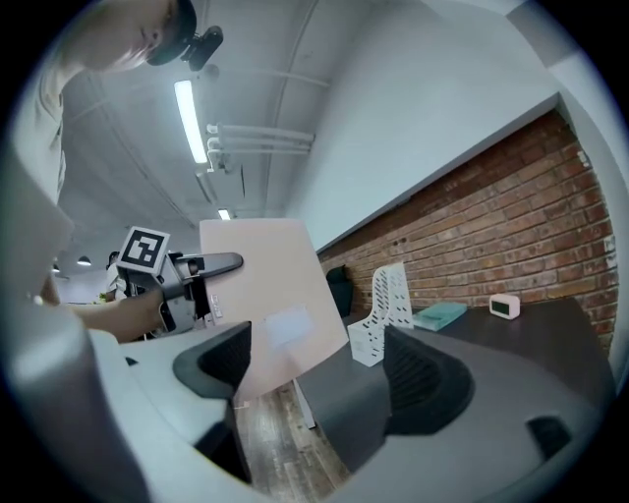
estimated depth of the folder at (267, 296) (centimeters) ... 24.6
camera depth of the spot at (253, 118) (centimeters) ... 163.8
Euclidean distance the spot at (278, 345) to the folder at (267, 296) (centimeters) ... 8.7
